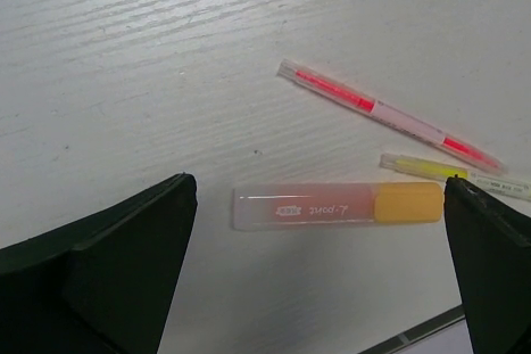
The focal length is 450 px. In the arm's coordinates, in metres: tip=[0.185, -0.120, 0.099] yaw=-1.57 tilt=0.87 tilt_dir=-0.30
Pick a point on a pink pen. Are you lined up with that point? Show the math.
Pink pen: pixel (305, 77)
Going straight down, the gripper lands at: (267, 157)
Gap right in the picture ~ 0.019 m
Gap up in the picture ~ 0.042 m
Picture right, in the arm's axes = (cos(yaw), sin(yaw)) = (cos(-1.57), sin(-1.57)) = (0.001, -1.000)
Picture up, in the arm's axes = (-sin(yaw), cos(yaw)) = (1.000, 0.001)
Move = gap right * picture right + gap up * picture up = 0.019 * (0.001, -1.000) + 0.042 * (1.000, 0.001) = (0.042, -0.019) m
Target = tip + move = (0.185, -0.120) + (0.042, -0.019) = (0.227, -0.139) m
Length of the move = sqrt(0.042**2 + (-0.019)**2) = 0.046 m
Lined up (within 0.02 m)? 0.046 >= 0.02, so no
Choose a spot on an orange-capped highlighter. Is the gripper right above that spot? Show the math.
Orange-capped highlighter: pixel (263, 206)
Going straight down, the gripper lands at: (267, 157)
Gap right in the picture ~ -0.003 m
Gap up in the picture ~ -0.026 m
Picture right, in the arm's axes = (cos(yaw), sin(yaw)) = (cos(-1.57), sin(-1.57)) = (0.001, -1.000)
Picture up, in the arm's axes = (-sin(yaw), cos(yaw)) = (1.000, 0.001)
Move = gap right * picture right + gap up * picture up = -0.003 * (0.001, -1.000) + (-0.026) * (1.000, 0.001) = (-0.026, 0.003) m
Target = tip + move = (0.185, -0.120) + (-0.026, 0.003) = (0.159, -0.117) m
Length of the move = sqrt((-0.026)**2 + 0.003**2) = 0.026 m
Lined up (within 0.02 m)? 0.026 >= 0.02, so no
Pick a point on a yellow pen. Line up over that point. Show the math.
Yellow pen: pixel (406, 165)
Going straight down, the gripper lands at: (267, 157)
Gap right in the picture ~ 0.079 m
Gap up in the picture ~ -0.007 m
Picture right, in the arm's axes = (cos(yaw), sin(yaw)) = (cos(-1.57), sin(-1.57)) = (0.001, -1.000)
Picture up, in the arm's axes = (-sin(yaw), cos(yaw)) = (1.000, 0.001)
Move = gap right * picture right + gap up * picture up = 0.079 * (0.001, -1.000) + (-0.007) * (1.000, 0.001) = (-0.007, -0.079) m
Target = tip + move = (0.185, -0.120) + (-0.007, -0.079) = (0.178, -0.199) m
Length of the move = sqrt((-0.007)**2 + (-0.079)**2) = 0.079 m
Already lined up (within 0.02 m)? 0.079 >= 0.02, so no
